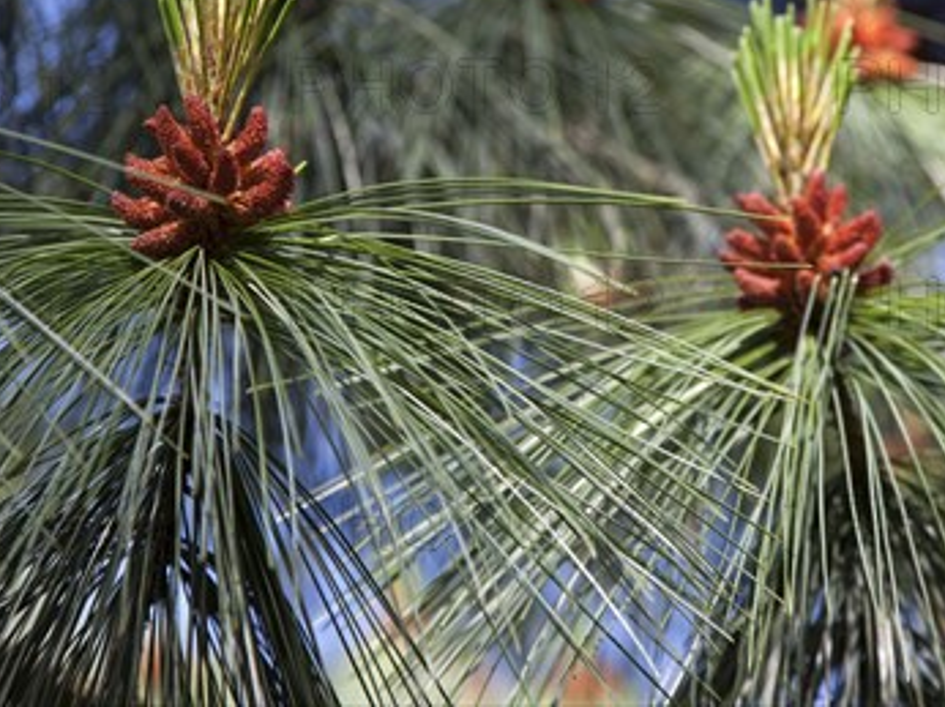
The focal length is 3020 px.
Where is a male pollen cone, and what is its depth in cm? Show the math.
Position in the image: (203, 181)
Edges: (121, 217), (282, 151)
Size in the image = √((282 − 121)² + (217 − 151)²) = 174 px
True size ≈ 5.8 cm
Depth = focal length × true size ÷ size in the image = 3020 × 5.8 ÷ 174 = 100.7 cm
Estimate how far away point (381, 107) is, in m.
1.35
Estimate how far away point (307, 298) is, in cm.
99.9
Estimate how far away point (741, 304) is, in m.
1.12
